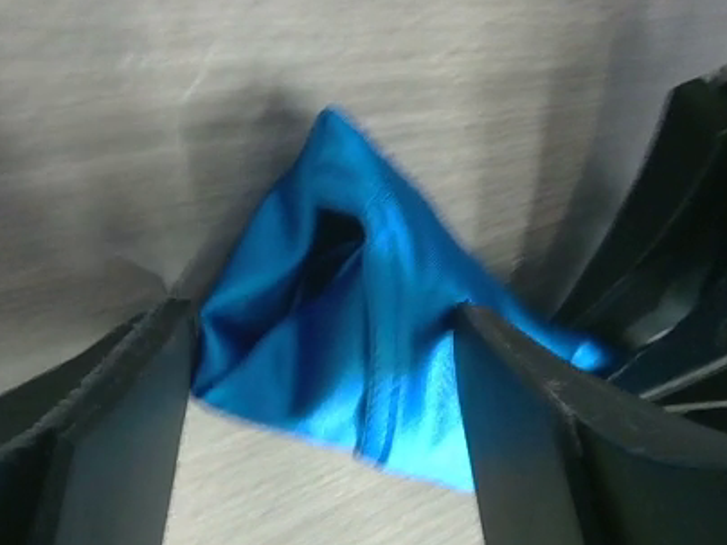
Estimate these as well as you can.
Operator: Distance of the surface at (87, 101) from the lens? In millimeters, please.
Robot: About 123 mm.
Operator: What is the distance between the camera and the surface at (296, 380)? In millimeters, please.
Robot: I'd say 147 mm.
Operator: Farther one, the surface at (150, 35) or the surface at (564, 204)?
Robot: the surface at (564, 204)
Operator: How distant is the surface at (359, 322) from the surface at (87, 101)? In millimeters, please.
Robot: approx 67 mm
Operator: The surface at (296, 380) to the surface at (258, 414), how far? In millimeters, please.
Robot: Around 10 mm, point to point.
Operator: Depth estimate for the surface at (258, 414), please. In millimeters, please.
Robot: Roughly 147 mm from the viewpoint.
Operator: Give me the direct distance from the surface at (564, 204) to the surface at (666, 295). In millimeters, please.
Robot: My estimate is 43 mm.
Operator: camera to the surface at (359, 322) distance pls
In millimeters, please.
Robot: It's 145 mm away.
